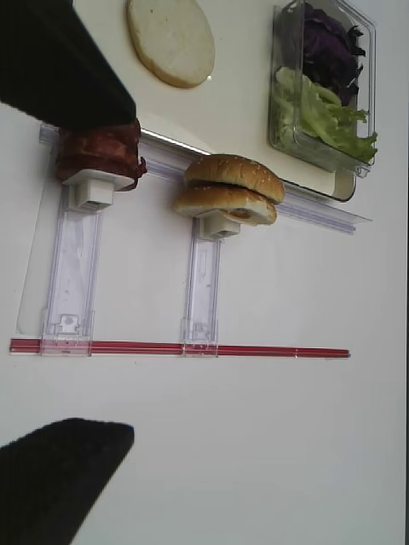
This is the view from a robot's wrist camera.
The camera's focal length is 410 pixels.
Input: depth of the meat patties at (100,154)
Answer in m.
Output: 0.257
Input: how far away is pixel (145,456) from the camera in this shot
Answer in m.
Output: 0.326
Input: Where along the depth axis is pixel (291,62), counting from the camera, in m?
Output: 0.414
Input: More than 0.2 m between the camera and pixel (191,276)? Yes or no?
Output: Yes
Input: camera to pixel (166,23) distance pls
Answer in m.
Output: 0.346
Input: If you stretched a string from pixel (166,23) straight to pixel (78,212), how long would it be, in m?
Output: 0.178
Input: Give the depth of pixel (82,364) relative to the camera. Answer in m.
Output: 0.299
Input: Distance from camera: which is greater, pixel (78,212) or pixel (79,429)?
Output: pixel (78,212)
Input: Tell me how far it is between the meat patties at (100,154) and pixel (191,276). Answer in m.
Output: 0.138
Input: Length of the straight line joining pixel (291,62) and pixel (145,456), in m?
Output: 0.385
